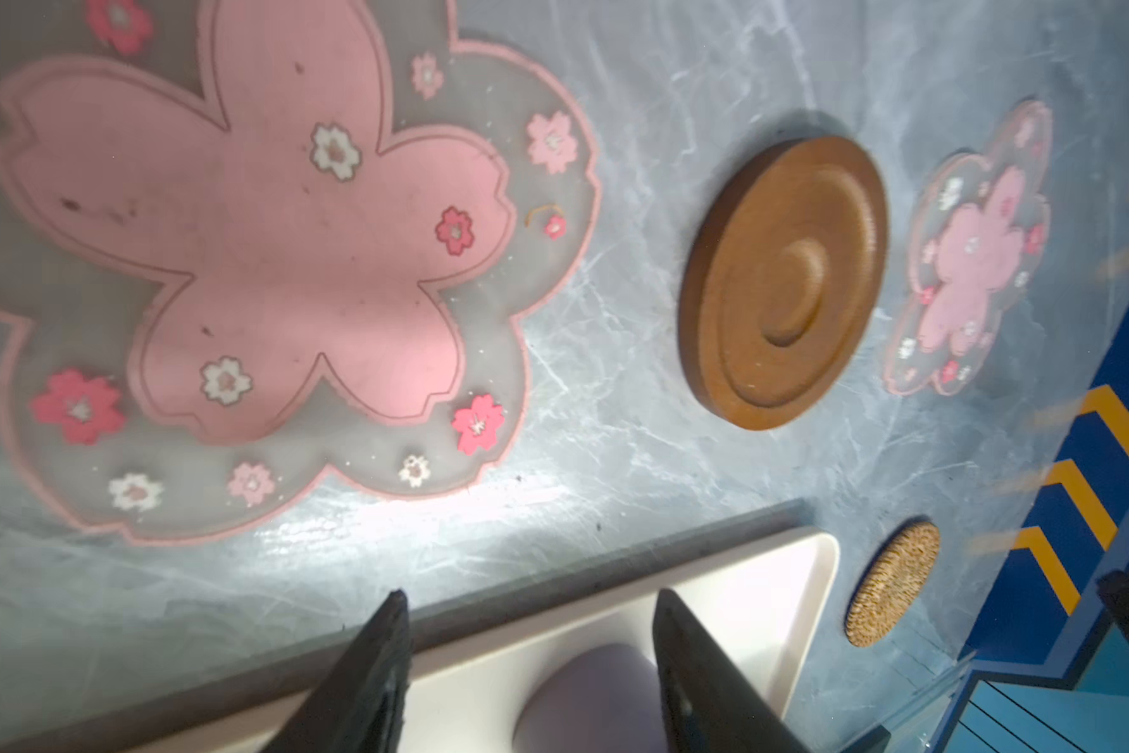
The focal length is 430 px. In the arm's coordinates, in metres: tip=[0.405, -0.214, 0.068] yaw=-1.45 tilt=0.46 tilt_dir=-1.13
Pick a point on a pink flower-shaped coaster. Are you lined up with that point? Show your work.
Pink flower-shaped coaster: at (270, 230)
Spot straight below the gripper: (457, 486)
Error right in the image: about -0.041 m
Error up in the image: about 0.077 m
Image right, in the arm's axes = (cos(yaw), sin(yaw)) = (cos(-1.45), sin(-1.45)) = (0.121, -0.993)
Image up, in the arm's axes = (-sin(yaw), cos(yaw)) = (0.993, 0.121)
Move = error right * image right + error up * image up = -0.041 * (0.121, -0.993) + 0.077 * (0.993, 0.121) = (0.072, 0.050) m
New position = tip + move = (0.405, -0.214) + (0.072, 0.050) = (0.477, -0.164) m
Length of the move = sqrt(0.072^2 + 0.050^2) = 0.088 m
Lined up (within 0.02 m)? 0.088 >= 0.02, so no
